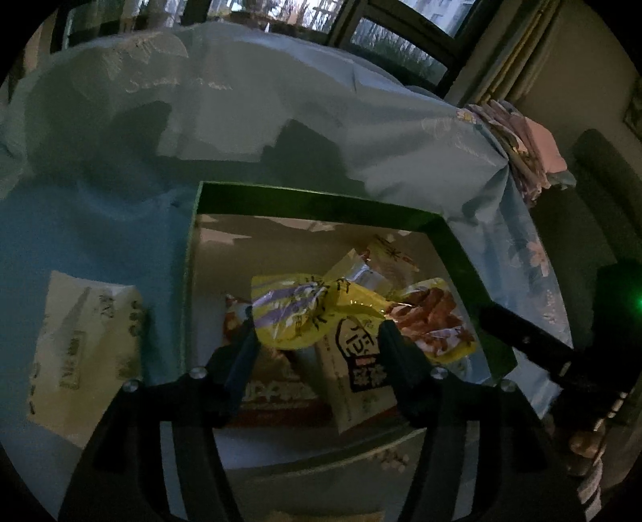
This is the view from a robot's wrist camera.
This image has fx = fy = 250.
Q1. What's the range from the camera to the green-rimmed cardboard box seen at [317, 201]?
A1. 0.220 m or so.

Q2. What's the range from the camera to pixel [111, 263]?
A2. Pixel [111, 263] sits about 0.161 m away.

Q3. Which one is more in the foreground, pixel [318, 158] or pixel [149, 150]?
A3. Pixel [149, 150] is in front.

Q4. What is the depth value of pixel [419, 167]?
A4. Depth: 0.399 m.

